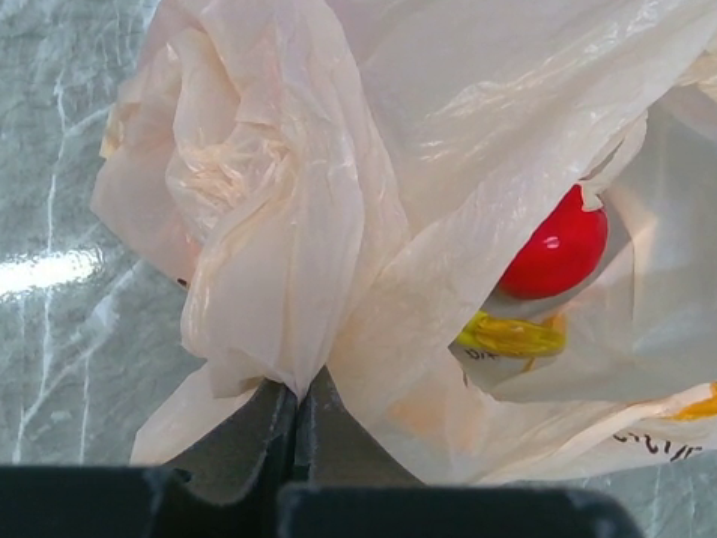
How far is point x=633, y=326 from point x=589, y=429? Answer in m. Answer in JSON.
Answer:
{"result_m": 0.118}
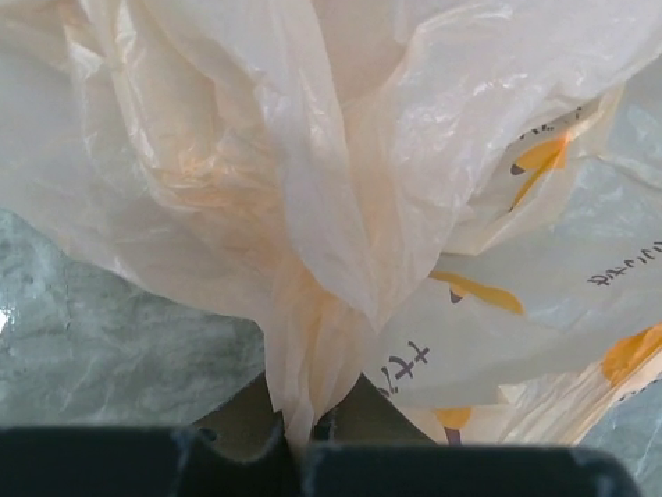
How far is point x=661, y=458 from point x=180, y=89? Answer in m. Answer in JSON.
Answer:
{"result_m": 0.395}
